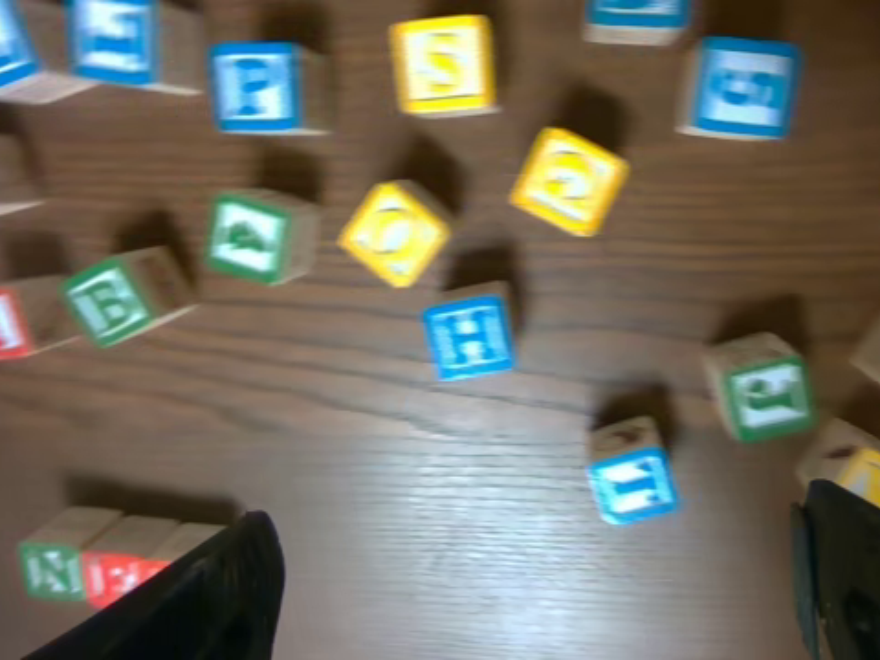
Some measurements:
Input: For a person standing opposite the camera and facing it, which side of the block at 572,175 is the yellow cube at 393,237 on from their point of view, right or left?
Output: right
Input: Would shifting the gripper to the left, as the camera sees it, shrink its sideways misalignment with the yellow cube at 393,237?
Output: yes
